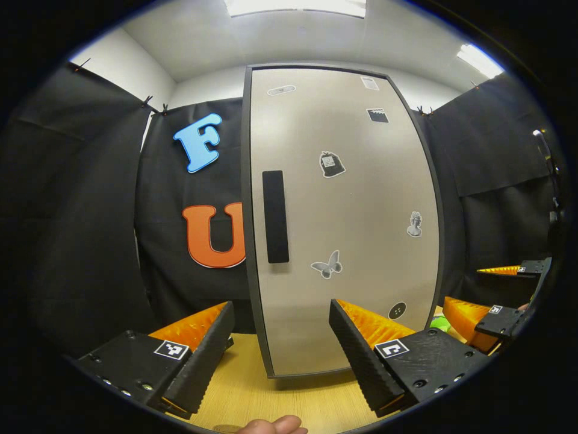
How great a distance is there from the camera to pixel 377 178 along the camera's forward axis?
0.31 meters

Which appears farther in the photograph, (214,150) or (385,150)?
(214,150)

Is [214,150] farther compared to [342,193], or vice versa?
[214,150]

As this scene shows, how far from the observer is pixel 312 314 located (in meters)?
0.29

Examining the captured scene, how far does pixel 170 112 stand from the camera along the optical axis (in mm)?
805

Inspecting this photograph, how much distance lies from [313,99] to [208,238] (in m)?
0.67

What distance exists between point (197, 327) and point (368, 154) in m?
0.37

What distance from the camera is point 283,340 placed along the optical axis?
0.926ft

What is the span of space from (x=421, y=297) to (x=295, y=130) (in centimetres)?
45.0

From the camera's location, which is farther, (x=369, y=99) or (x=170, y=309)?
(x=170, y=309)

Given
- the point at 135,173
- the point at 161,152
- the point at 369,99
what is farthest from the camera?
the point at 161,152

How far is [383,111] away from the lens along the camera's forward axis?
0.33 metres

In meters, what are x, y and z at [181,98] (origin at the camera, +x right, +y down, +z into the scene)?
(-0.760, -0.963, 0.965)

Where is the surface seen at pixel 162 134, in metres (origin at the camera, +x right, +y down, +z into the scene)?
(-0.676, -0.509, 0.784)

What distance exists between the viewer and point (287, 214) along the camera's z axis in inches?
11.70

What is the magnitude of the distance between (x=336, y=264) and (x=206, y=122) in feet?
3.19

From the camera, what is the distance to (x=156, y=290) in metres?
0.69

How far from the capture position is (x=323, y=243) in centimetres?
29.6

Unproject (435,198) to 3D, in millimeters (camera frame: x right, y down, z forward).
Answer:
(305, -44, 315)

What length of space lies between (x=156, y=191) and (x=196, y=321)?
869 mm

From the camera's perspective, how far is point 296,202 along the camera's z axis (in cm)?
30.0

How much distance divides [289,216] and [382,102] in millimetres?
378

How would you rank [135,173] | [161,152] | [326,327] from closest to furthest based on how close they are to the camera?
[326,327]
[135,173]
[161,152]
